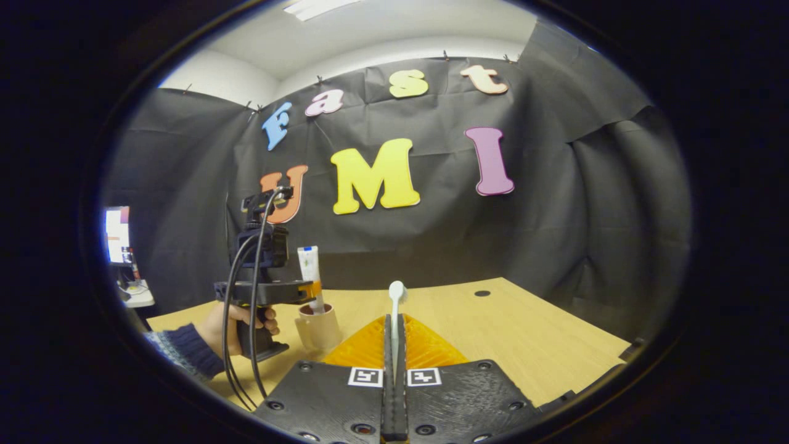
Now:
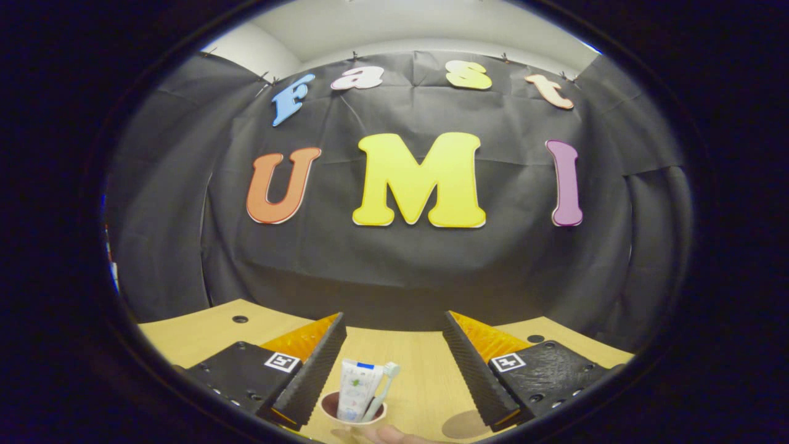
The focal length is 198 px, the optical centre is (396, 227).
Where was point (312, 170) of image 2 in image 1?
[303, 182]
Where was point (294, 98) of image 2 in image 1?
[280, 126]
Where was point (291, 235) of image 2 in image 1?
[295, 228]
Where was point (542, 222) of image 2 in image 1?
[468, 194]
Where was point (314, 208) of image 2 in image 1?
[308, 208]
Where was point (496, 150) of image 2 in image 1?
[427, 146]
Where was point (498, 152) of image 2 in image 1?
[429, 147]
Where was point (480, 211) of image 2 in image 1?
[415, 193]
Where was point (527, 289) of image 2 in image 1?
[468, 248]
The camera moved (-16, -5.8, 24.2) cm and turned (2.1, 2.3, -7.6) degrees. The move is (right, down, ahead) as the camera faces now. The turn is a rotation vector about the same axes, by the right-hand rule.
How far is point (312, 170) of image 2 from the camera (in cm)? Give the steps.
Same point in image 1: (303, 182)
Lens distortion: too large to triangulate
Estimated depth ≈ 58.2 cm
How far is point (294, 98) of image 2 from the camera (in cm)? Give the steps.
Same point in image 1: (280, 126)
Lens distortion: too large to triangulate
Estimated depth ≈ 65.0 cm
